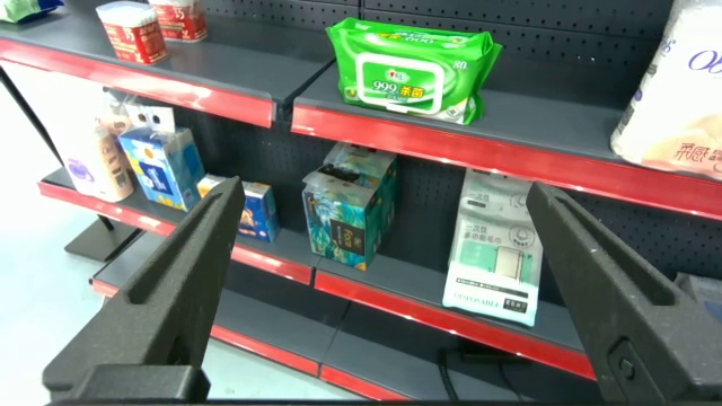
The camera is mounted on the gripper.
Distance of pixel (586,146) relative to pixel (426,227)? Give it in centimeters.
45.6 centimetres
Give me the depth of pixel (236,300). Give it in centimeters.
110.5 centimetres
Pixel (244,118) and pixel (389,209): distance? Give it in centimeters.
38.3 centimetres
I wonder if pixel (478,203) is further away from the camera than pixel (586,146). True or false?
true
